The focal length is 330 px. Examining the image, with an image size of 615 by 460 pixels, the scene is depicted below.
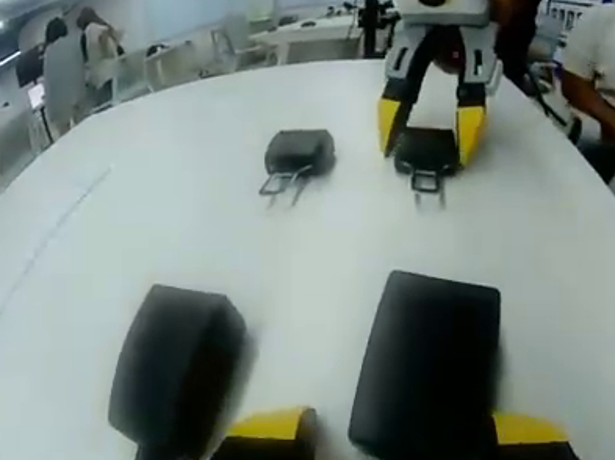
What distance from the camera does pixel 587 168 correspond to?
0.232 meters

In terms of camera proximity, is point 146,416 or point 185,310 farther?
point 185,310

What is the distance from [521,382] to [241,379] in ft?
0.425

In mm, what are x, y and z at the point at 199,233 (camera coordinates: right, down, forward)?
(-81, 2, 238)

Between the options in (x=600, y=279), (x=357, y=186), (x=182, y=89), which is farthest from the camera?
(x=182, y=89)

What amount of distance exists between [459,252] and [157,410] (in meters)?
0.178

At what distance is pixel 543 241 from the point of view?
0.172 m

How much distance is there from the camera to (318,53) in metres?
2.378

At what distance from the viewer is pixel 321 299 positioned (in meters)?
0.172

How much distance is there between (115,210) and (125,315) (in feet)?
0.512

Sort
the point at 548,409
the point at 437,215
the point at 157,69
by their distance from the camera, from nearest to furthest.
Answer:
the point at 548,409
the point at 437,215
the point at 157,69

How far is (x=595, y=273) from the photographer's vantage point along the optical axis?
0.143 m

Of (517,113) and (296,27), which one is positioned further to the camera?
(296,27)

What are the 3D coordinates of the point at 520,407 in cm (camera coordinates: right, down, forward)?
(8.6, 7.6, 10.3)

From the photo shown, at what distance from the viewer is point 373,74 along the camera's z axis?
53.3 cm

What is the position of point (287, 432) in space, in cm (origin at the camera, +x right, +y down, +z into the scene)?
(-0.9, 6.0, 8.7)

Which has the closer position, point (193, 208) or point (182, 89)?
point (193, 208)

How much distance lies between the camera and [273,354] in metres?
0.151

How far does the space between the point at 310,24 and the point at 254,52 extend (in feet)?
2.210

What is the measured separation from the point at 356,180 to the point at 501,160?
5.36 inches

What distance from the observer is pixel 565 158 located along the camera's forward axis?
9.79 inches

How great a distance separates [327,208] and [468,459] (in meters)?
0.181

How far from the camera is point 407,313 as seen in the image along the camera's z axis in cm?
11.8
